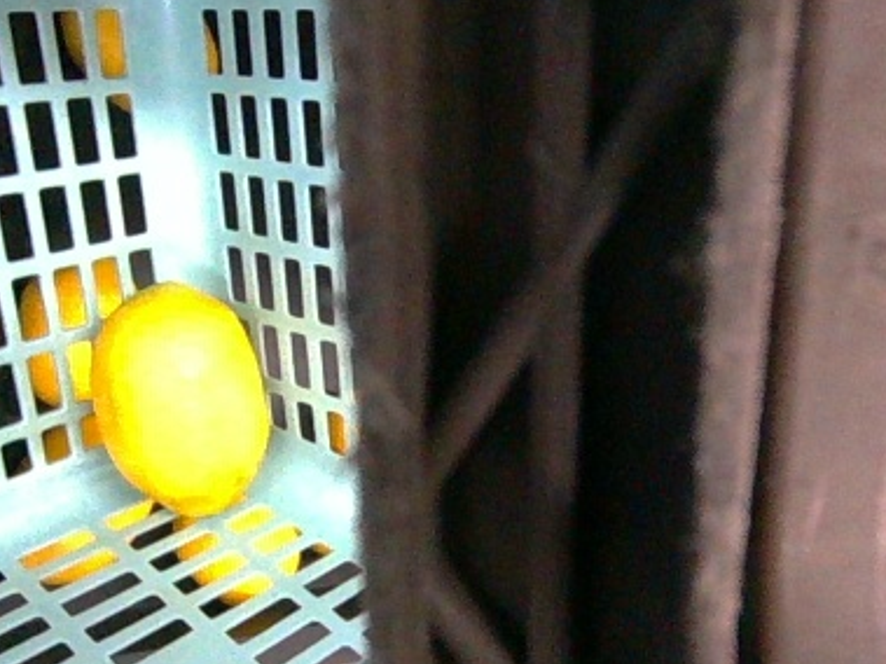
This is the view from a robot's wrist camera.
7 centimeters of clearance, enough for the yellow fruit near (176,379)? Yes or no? Yes.
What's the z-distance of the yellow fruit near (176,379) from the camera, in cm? 31.3 centimeters.
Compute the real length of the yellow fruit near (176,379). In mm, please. 81 millimeters.
